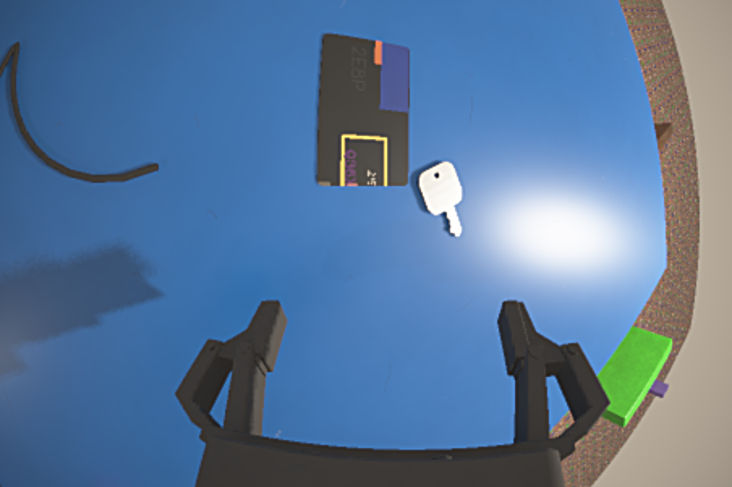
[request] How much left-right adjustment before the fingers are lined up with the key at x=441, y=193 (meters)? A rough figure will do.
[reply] 0.03 m to the right.
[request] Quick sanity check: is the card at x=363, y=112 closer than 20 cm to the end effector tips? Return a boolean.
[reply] True
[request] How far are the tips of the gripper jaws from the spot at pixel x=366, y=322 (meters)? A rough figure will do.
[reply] 0.07 m.
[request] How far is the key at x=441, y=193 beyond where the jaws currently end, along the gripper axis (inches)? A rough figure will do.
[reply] 4 in.
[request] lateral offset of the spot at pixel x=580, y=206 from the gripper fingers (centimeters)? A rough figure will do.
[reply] 17 cm to the right.
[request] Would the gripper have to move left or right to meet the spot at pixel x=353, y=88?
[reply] Left.
